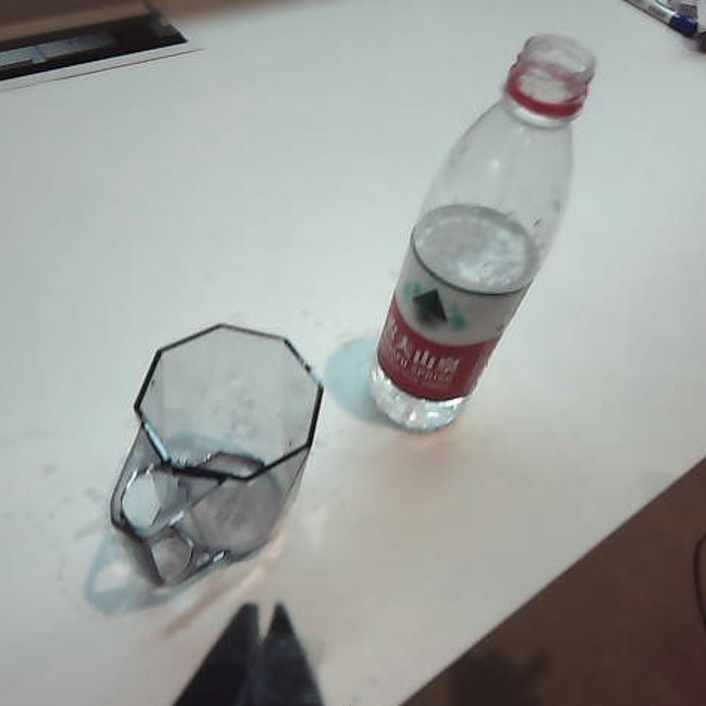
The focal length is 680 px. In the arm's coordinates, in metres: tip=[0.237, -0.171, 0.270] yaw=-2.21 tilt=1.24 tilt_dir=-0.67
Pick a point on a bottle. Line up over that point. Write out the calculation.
Bottle: pixel (481, 239)
Going straight down, the gripper lands: below the picture
Error right in the picture ≈ 0.087 m
Error up in the picture ≈ 0.218 m
Picture right, in the arm's axes = (cos(yaw), sin(yaw)) = (cos(-2.21), sin(-2.21)) = (-0.597, -0.803)
Picture up, in the arm's axes = (-sin(yaw), cos(yaw)) = (0.803, -0.597)
Move = error right * picture right + error up * picture up = 0.087 * (-0.597, -0.803) + 0.218 * (0.803, -0.597) = (0.123, -0.200) m
Goal = tip + move = (0.237, -0.171) + (0.123, -0.200) = (0.360, -0.371) m
Distance to move = sqrt(0.123^2 + (-0.200)^2) = 0.235 m
Already lined up (within 0.02 m)? 0.235 >= 0.02, so no
